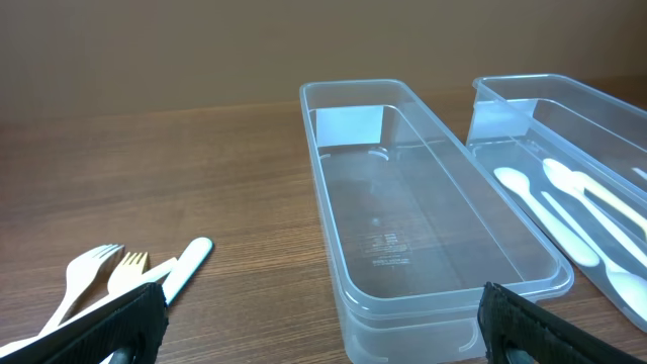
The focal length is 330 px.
Depth estimate for the knife near (187, 267), please. Round it. about 30cm
closer one? the surface at (555, 346) / the surface at (492, 229) the surface at (555, 346)
Tell me the distance from the viewpoint to the surface at (398, 15). Round it. about 55cm
